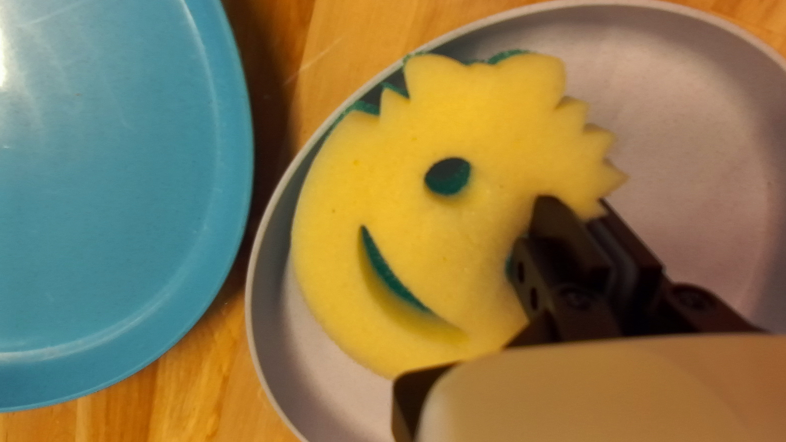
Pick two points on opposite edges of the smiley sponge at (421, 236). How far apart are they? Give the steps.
Real size ≈ 10.3 cm
Opposite edges: (344, 350), (545, 55)
Apparent size = √((545 − 344)² + (350 − 55)²) = 357 px
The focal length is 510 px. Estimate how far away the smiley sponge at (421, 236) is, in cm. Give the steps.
Distance from the camera = focal length × real size / apparent size = 510 × 10.3 / 357 = 14.7 cm
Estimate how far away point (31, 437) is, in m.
0.266
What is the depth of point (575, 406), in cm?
7.0
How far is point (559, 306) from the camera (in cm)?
11.0
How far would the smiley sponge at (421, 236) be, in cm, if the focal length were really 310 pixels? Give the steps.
Distance from the camera = focal length × real size / apparent size = 310 × 10.3 / 357 = 8.9 cm
